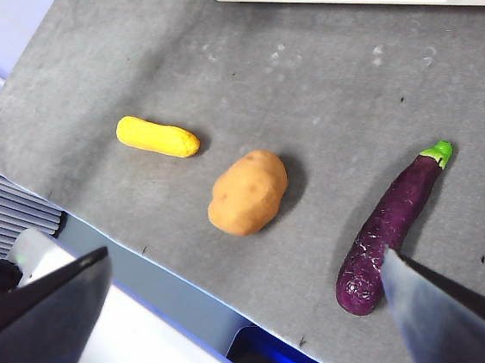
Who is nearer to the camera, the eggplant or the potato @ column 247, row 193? eggplant
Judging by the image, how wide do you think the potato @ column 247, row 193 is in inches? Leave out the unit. 3.5
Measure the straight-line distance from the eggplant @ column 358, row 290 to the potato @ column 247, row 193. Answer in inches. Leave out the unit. 5.0
